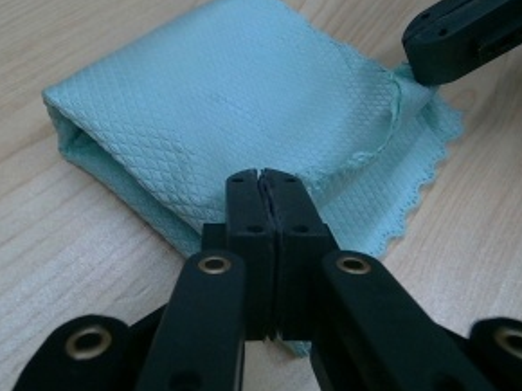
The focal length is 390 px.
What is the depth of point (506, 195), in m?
0.151
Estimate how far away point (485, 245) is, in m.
0.138
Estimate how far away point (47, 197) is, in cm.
13.3
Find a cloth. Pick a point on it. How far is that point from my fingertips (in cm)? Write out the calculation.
Where the fingertips would meet: pixel (257, 202), depth ≈ 11.2 cm
Cloth: pixel (218, 118), depth ≈ 13.3 cm
Ahead = object depth − fingertip depth = 13.3 − 11.2 = 2.1 cm
Right of the fingertips ≈ -1.1 cm
Down from the fingertips ≈ -2.8 cm
Straight-line distance = √(ahead² + right² + down²) = √(2.1² + (-1.1)² + (-2.8)²) = 3.7 cm
